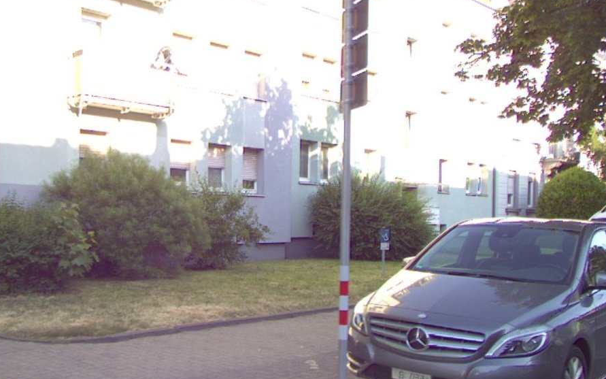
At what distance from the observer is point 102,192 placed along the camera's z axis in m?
12.3

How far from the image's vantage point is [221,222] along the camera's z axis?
15.6 meters

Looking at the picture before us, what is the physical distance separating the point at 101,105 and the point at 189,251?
395 cm

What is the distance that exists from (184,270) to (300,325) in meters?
5.30

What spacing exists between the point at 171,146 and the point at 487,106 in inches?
777

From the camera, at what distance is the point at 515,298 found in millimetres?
5592

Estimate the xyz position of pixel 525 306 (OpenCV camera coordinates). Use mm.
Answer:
(1645, 861, 5498)

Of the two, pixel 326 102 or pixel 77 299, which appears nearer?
pixel 77 299

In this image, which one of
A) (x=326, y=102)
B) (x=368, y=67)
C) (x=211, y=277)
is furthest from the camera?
(x=326, y=102)

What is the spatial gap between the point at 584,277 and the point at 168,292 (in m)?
6.74

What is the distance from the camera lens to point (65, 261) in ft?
34.0

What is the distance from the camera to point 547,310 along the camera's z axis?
5529 millimetres

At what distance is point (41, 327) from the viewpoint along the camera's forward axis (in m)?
7.89

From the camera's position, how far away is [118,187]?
12543 millimetres

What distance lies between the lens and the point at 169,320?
28.9 feet

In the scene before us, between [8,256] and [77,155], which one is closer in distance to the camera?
[8,256]

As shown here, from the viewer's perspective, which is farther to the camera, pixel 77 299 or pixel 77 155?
pixel 77 155

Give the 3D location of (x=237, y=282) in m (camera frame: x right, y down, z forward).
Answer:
(-1.24, 1.67, 12.66)

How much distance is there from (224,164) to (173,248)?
6.71 metres

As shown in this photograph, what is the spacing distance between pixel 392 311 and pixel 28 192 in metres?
10.7

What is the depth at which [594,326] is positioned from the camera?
19.2 feet

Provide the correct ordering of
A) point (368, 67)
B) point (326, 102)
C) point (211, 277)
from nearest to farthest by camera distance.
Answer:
point (368, 67), point (211, 277), point (326, 102)

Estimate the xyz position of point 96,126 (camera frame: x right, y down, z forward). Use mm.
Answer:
(-4877, -1451, 15570)
